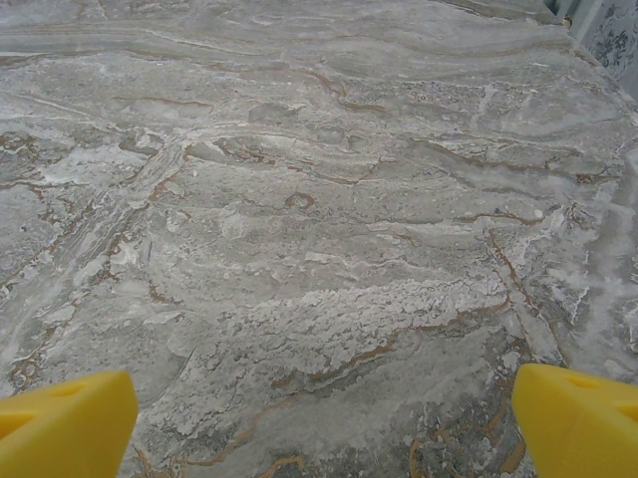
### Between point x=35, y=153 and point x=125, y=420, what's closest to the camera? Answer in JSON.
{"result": "point x=125, y=420"}

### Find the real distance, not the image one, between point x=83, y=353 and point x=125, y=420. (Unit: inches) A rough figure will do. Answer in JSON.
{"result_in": 3}

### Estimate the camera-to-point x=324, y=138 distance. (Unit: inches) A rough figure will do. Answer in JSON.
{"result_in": 9}

